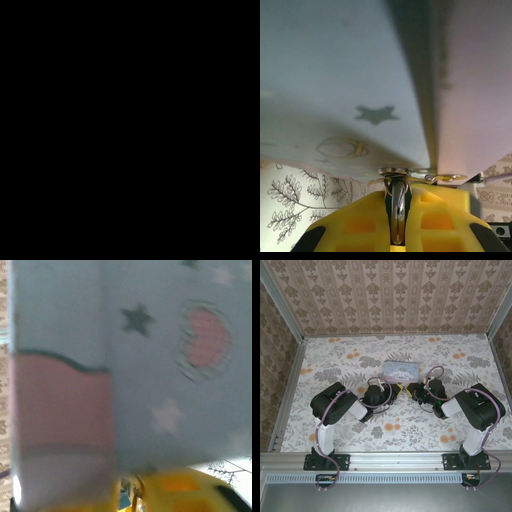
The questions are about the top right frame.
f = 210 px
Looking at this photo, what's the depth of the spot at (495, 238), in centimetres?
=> 5.6 centimetres
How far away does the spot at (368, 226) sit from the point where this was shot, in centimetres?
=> 6.7 centimetres
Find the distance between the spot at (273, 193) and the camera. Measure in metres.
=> 0.101 metres
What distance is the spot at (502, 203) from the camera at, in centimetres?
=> 57.6 centimetres
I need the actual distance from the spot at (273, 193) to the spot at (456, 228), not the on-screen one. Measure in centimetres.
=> 8.5 centimetres
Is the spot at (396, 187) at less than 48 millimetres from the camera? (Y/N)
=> N
